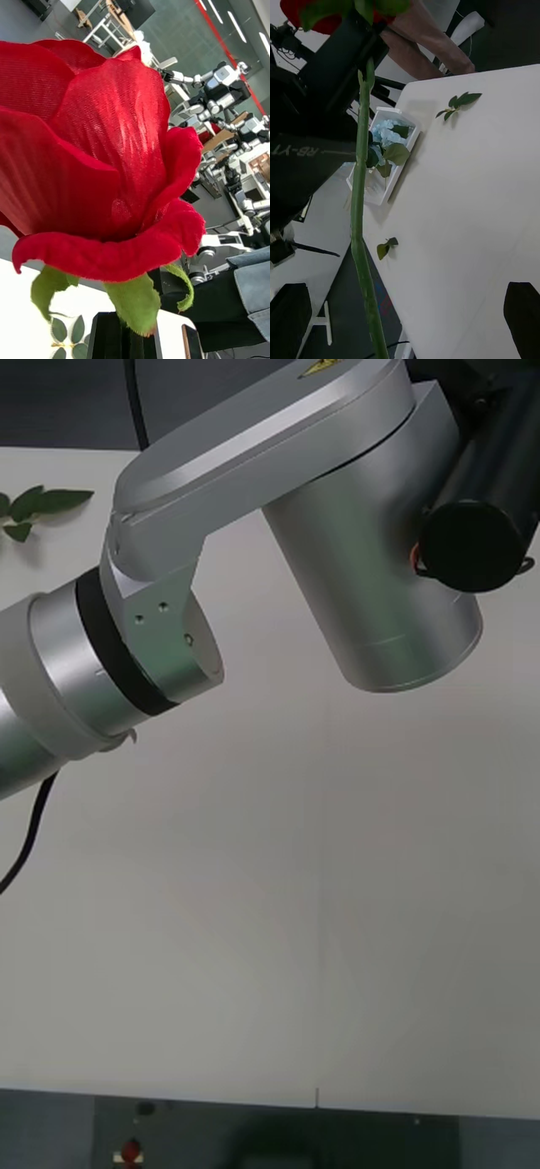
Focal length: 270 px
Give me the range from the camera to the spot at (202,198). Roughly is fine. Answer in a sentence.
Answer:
The range from the camera to the spot at (202,198) is 15 feet.
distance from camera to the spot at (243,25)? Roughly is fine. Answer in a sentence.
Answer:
From the lens, the spot at (243,25) is about 18 feet away.
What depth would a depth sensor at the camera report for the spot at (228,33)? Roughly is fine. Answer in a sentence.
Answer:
The distance between the camera and the spot at (228,33) comes out to 18 feet.
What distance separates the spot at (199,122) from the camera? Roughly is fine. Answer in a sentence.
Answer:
Seen from the camera, the spot at (199,122) lies at a depth of 8 feet.
